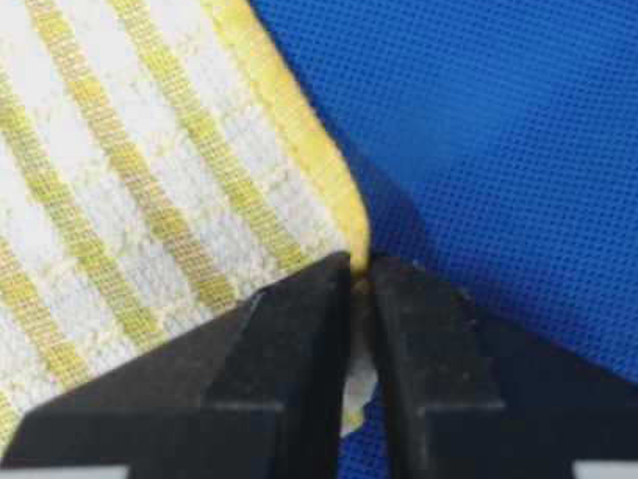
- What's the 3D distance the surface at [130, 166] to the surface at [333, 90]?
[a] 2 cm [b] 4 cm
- [b]
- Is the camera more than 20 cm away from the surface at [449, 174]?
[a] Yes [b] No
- [b]
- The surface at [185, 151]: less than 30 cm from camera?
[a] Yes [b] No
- [a]
